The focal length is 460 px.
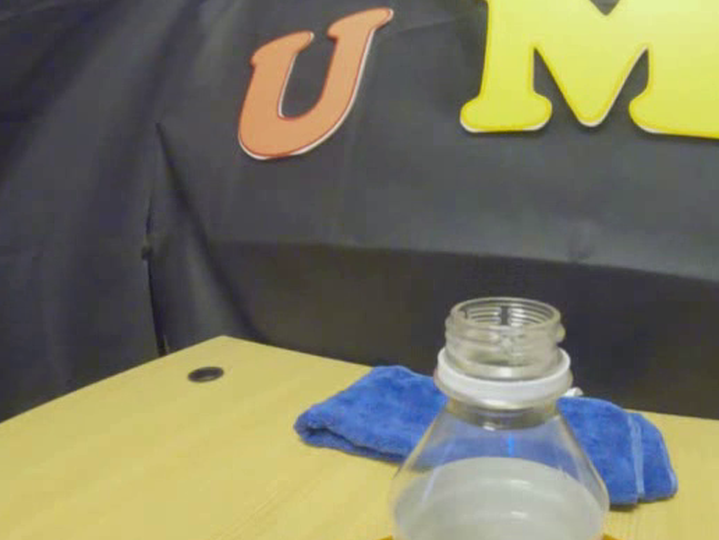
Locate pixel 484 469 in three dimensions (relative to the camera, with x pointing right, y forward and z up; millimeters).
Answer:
(25, 84, -49)

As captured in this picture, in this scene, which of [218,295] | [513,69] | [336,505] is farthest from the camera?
[218,295]

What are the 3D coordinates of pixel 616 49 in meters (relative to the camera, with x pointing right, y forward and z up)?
(0.253, 0.386, 0.304)

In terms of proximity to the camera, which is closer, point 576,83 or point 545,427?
point 545,427

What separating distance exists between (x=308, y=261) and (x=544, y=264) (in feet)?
1.177

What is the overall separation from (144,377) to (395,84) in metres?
0.617

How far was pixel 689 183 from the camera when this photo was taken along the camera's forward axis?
0.348 m

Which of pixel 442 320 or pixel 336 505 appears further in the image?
pixel 442 320

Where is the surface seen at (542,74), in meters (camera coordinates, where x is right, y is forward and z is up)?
(0.188, 0.446, 0.271)

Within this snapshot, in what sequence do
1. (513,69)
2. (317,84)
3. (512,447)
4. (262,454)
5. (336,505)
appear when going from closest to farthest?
(512,447), (336,505), (262,454), (513,69), (317,84)

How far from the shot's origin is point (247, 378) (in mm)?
620

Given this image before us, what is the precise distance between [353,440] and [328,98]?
1.853 ft

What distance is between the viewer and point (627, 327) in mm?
402

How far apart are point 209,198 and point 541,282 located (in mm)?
701

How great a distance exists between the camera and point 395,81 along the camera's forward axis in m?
0.583

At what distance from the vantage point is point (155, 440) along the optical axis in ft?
1.439

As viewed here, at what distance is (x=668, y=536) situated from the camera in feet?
0.666

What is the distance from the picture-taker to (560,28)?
427 mm

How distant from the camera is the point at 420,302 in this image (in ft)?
1.856

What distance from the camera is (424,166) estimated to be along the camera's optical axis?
54.9 centimetres

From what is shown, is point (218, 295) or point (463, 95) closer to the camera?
point (463, 95)

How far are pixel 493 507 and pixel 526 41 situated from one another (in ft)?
1.837

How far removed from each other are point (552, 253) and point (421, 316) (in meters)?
0.197
